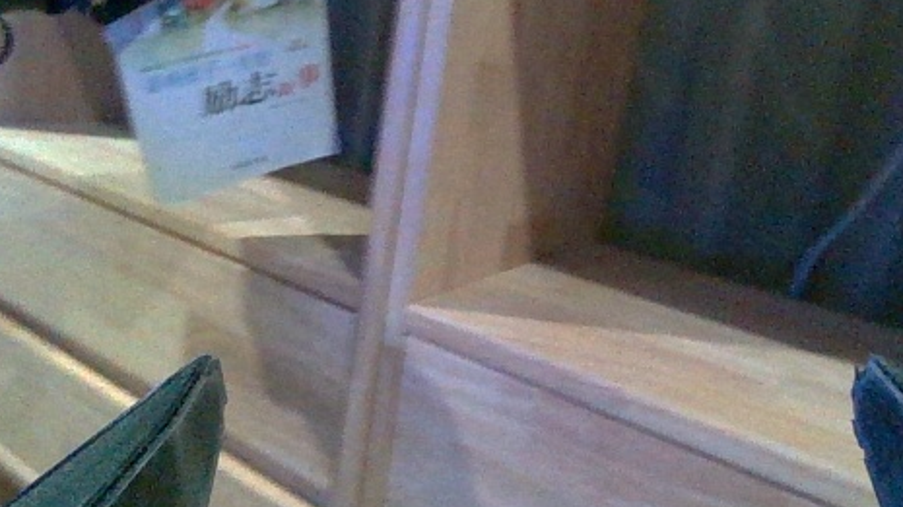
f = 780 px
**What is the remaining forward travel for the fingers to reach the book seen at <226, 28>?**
40.9 centimeters

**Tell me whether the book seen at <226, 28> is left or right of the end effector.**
left

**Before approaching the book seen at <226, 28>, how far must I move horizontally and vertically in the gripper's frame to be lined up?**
16.5 centimeters to the left, 7.6 centimeters down

